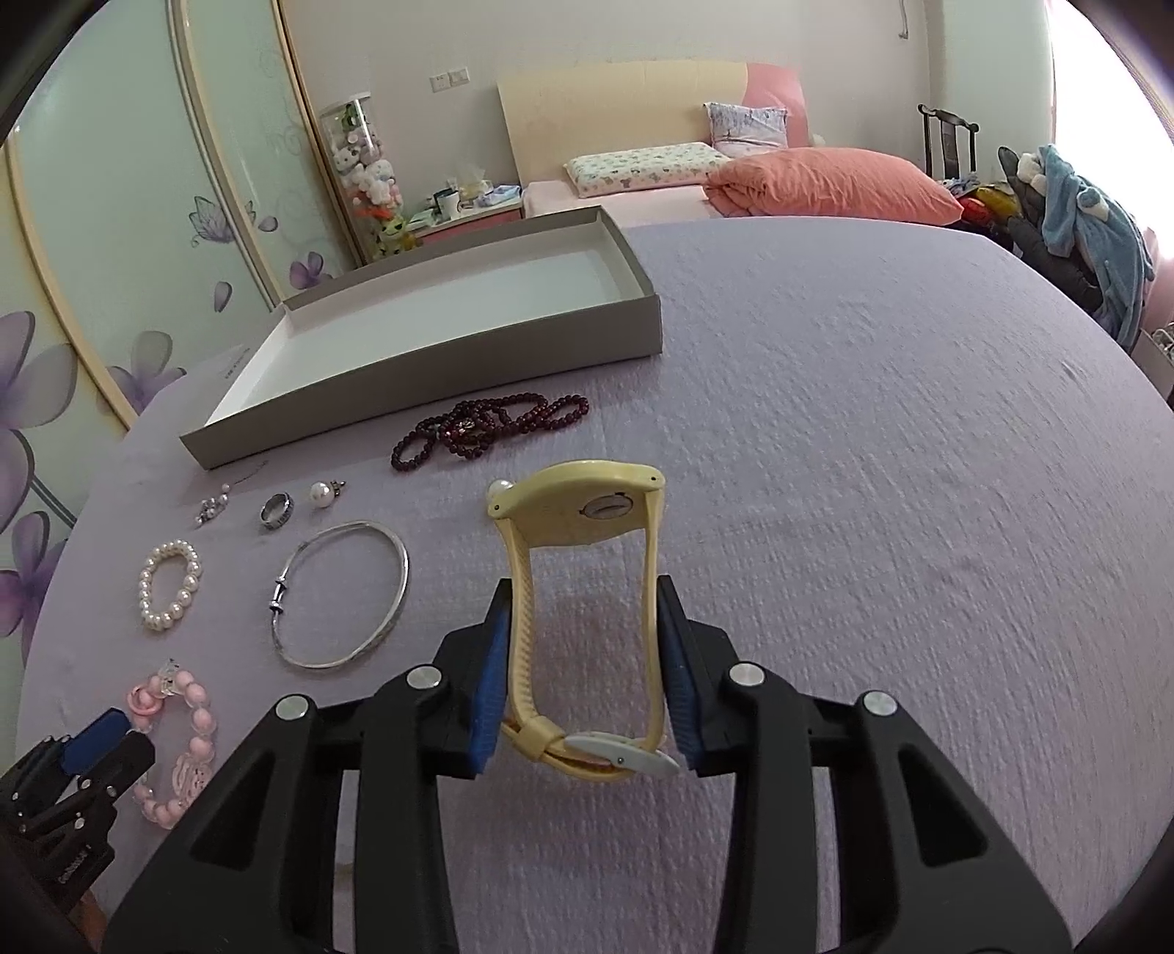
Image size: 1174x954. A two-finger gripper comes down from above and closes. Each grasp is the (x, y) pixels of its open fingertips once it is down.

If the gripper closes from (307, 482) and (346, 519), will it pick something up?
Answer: Yes

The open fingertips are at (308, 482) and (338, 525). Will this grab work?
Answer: Yes

